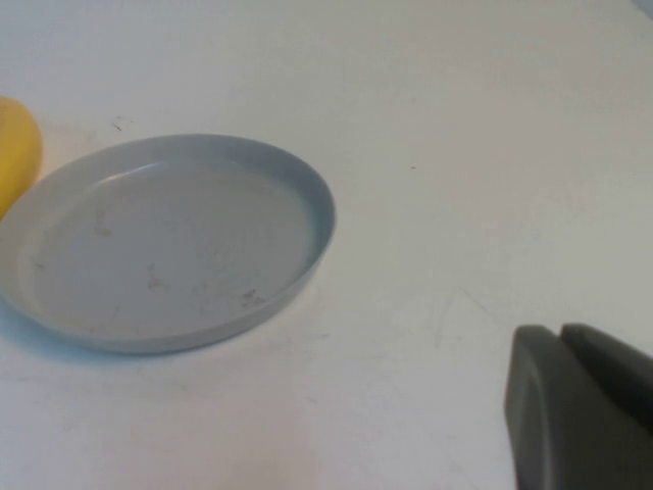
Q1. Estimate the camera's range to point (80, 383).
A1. Depth: 29.6 cm.

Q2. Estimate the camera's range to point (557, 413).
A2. Depth: 8.4 cm.

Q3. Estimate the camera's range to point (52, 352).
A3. Depth: 31.0 cm.

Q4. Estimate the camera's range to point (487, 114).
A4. Depth: 47.4 cm.

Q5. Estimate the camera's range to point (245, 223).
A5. Depth: 37.3 cm.

